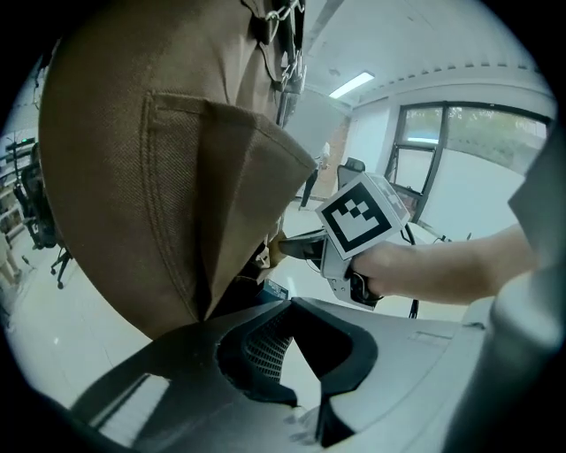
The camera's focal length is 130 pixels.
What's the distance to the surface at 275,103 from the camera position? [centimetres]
17 cm.

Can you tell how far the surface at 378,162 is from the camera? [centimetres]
197 cm.

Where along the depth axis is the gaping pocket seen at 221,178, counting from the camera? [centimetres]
6 cm.

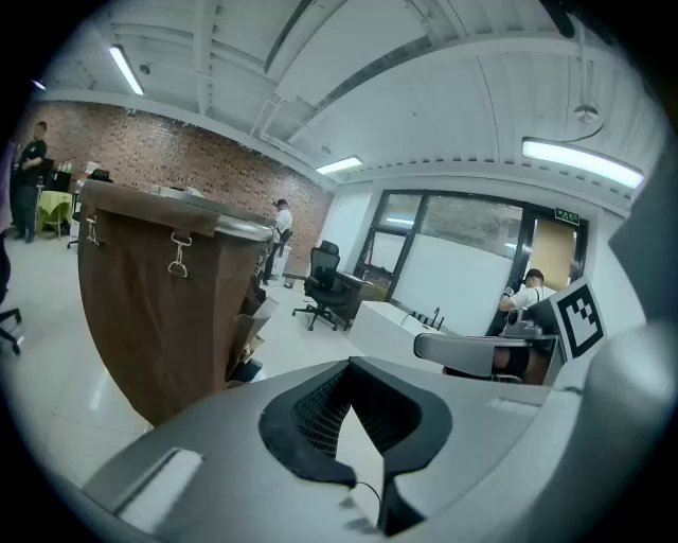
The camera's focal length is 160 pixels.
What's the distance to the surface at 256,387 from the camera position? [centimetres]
7 cm.

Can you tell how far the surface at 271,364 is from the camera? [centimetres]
114 cm.

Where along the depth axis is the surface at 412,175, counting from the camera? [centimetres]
221 cm.

